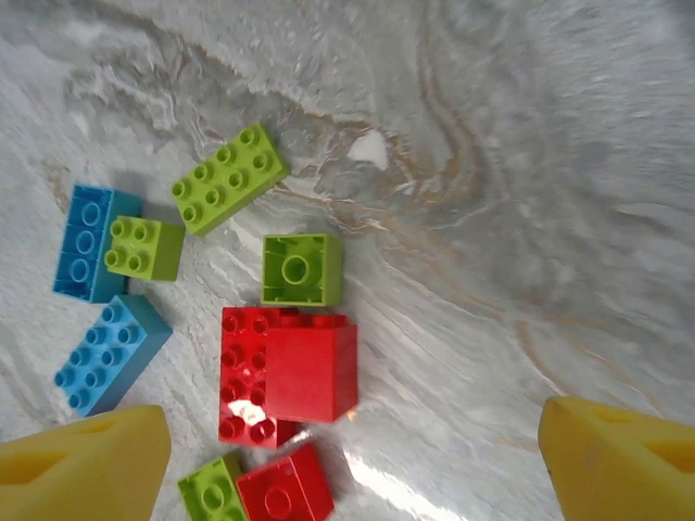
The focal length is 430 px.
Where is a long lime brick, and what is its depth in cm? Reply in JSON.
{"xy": [228, 176], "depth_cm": 21.9}
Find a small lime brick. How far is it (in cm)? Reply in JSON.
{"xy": [301, 269], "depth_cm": 20.1}
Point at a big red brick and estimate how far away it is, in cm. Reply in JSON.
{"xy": [310, 375], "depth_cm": 17.4}
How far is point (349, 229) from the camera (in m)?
0.208
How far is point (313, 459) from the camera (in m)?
0.195
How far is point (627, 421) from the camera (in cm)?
7.6
